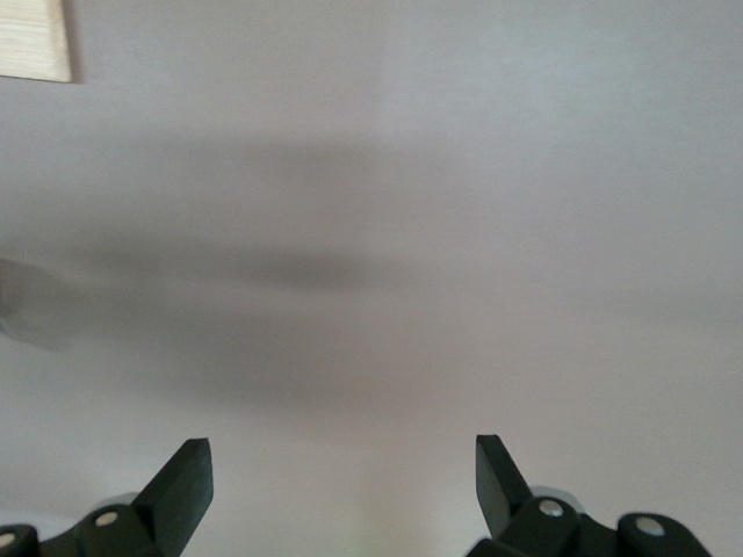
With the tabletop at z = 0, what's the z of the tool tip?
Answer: 279 millimeters
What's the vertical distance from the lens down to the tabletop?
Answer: 412 millimeters
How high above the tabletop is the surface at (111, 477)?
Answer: 0 millimeters
